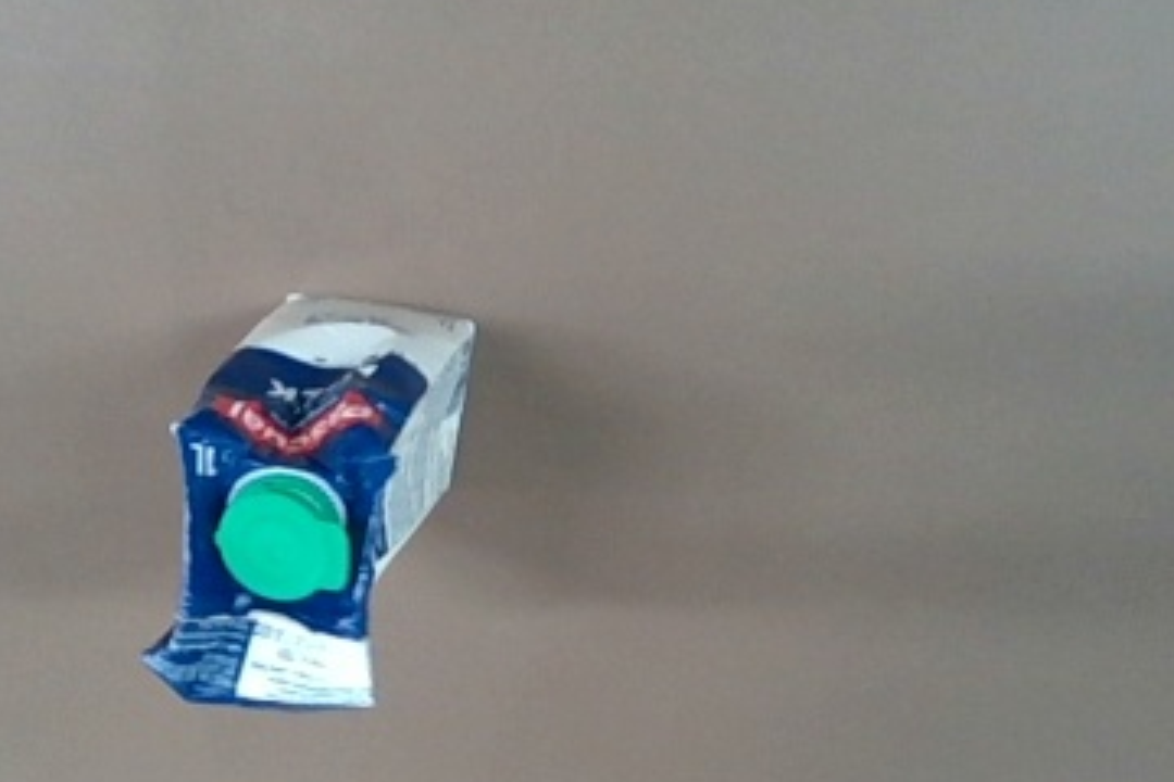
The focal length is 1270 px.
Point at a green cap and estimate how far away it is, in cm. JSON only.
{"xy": [285, 519], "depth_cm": 32.2}
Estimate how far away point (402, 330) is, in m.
0.436
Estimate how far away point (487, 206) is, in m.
0.481
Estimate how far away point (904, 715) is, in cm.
52.3
